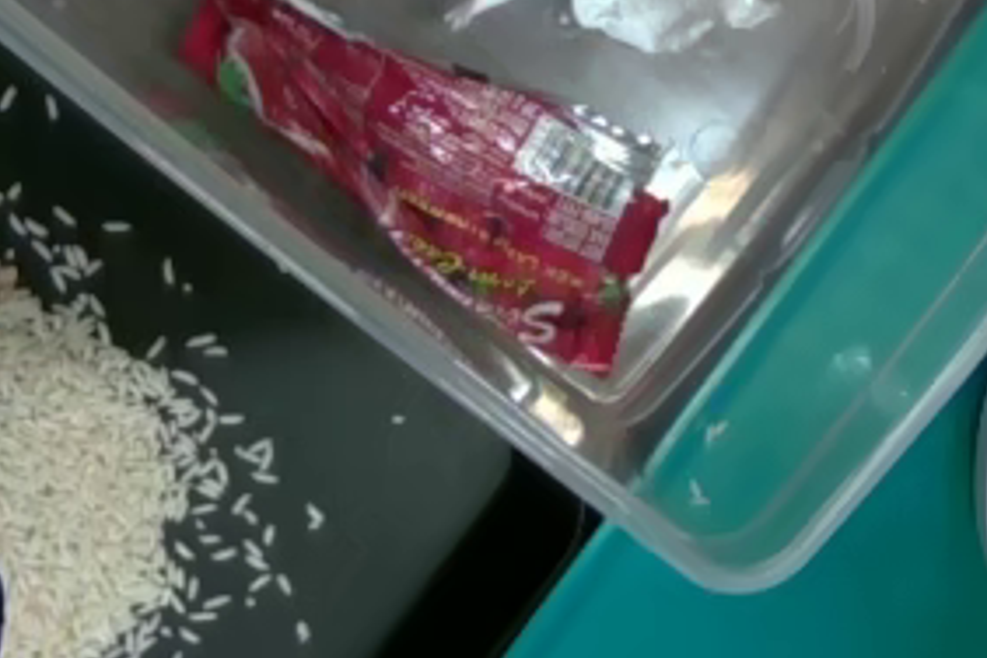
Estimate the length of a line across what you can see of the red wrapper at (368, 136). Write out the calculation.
Actual size ≈ 13.1 cm
Edges: (184, 44), (638, 271)
Size in the image = √((638 − 184)² + (271 − 44)²) = 508 px
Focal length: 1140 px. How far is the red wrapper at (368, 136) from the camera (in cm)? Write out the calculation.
Depth = focal length × actual size ÷ size in the image = 1140 × 13.1 ÷ 508 = 29.4 cm
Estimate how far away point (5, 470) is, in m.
0.29
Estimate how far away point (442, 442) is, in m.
0.32
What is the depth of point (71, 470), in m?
0.30
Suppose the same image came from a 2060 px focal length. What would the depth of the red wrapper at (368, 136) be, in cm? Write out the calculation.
Depth = focal length × actual size ÷ size in the image = 2060 × 13.1 ÷ 508 = 53.1 cm
